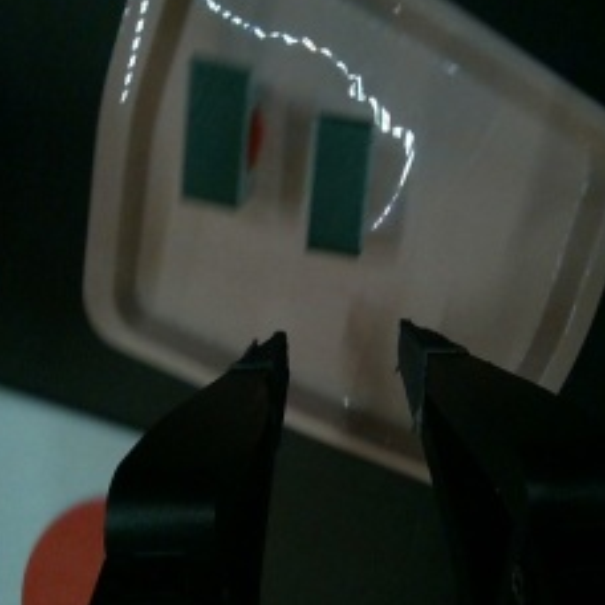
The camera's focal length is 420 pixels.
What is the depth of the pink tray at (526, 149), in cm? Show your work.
Real size ≈ 24.7 cm
Edge pixels: (100, 104), (598, 297)
Apparent size = √((598 - 100)² + (297 - 104)²) = 534 px
Distance = focal length · real size / apparent size = 420 · 24.7 / 534 = 19.4 cm
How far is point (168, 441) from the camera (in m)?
0.081
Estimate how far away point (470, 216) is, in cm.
19.9
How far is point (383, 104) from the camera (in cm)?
18.7
